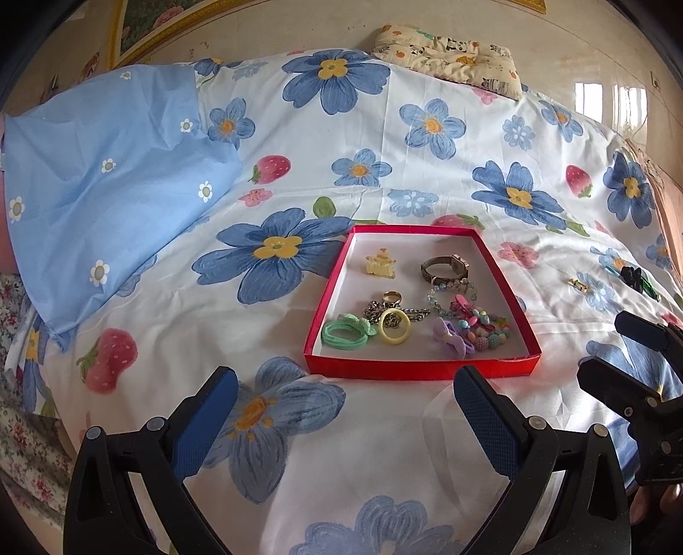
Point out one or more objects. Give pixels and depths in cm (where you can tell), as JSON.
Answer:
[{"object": "flower-print bed sheet", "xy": [384, 141], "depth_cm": 58.6}, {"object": "yellow ring", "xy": [394, 332]}, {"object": "shallow red box", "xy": [421, 366], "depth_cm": 20.3}]

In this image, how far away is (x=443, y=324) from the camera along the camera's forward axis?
9.33 inches

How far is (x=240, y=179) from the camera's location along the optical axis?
65.6 centimetres

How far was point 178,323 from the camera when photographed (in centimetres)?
28.6

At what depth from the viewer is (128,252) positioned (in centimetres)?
35.8

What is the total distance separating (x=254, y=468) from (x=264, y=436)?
0.027 metres

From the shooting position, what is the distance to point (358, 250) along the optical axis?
1.389ft

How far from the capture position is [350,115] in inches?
22.05

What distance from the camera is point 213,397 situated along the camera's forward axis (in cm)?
8.3

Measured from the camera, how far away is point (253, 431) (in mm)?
173

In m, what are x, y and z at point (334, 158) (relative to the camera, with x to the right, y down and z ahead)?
(-0.031, -0.344, 0.620)

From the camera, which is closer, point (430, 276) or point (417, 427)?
point (417, 427)

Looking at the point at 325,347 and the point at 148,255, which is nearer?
the point at 325,347

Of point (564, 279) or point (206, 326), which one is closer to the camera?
point (206, 326)

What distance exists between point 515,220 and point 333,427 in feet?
1.780

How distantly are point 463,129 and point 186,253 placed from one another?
2.351 feet

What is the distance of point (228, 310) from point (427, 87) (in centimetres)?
68.6

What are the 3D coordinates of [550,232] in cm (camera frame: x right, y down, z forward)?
(43.0, -12.6, 42.5)
